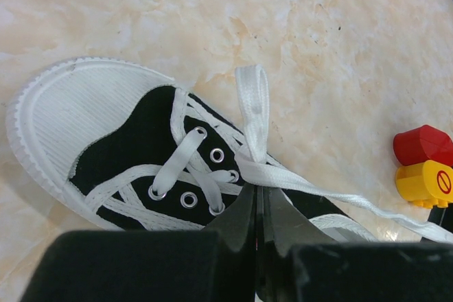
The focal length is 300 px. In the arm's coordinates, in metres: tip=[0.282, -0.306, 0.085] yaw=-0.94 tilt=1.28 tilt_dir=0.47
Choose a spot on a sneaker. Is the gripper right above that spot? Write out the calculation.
Sneaker: at (123, 143)
Spot straight below the gripper: (214, 203)
Gap right in the picture ≈ -0.065 m
Gap up in the picture ≈ 0.018 m
Picture right, in the arm's axes = (cos(yaw), sin(yaw)) = (cos(-0.94), sin(-0.94)) = (0.590, -0.808)
Picture up, in the arm's axes = (-sin(yaw), cos(yaw)) = (0.808, 0.590)
Move = gap right × picture right + gap up × picture up = -0.065 × (0.590, -0.808) + 0.018 × (0.808, 0.590) = (-0.024, 0.063) m
New position = tip + move = (0.282, -0.306) + (-0.024, 0.063) = (0.258, -0.243) m
Distance to move = √((-0.024)² + 0.063²) = 0.067 m
Lined up (within 0.02 m)? 0.067 ≥ 0.02, so no
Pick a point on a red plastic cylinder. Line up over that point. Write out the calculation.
Red plastic cylinder: at (421, 144)
Spot straight below the gripper: (214, 203)
Gap right in the picture ≈ 0.202 m
Gap up in the picture ≈ 0.072 m
Picture right, in the arm's axes = (cos(yaw), sin(yaw)) = (cos(-0.94), sin(-0.94)) = (0.590, -0.808)
Picture up, in the arm's axes = (-sin(yaw), cos(yaw)) = (0.808, 0.590)
Move = gap right × picture right + gap up × picture up = 0.202 × (0.590, -0.808) + 0.072 × (0.808, 0.590) = (0.177, -0.121) m
New position = tip + move = (0.282, -0.306) + (0.177, -0.121) = (0.459, -0.427) m
Distance to move = √(0.177² + (-0.121)²) = 0.214 m
Already lined up (within 0.02 m)? 0.214 ≥ 0.02, so no
